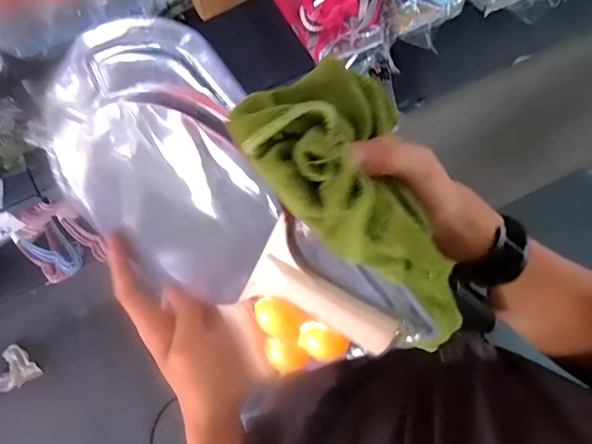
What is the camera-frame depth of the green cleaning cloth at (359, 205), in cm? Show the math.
Opposite edges: (262, 91), (460, 329)
Physical size parallel to the image plane: about 17.9 cm
Apparent size = sqrt((460 - 262)^2 + (329 - 91)^2) = 310 px
Focal length: about 440 px
Distance = focal length * physical size / apparent size = 440 * 17.9 / 310 = 25.4 cm
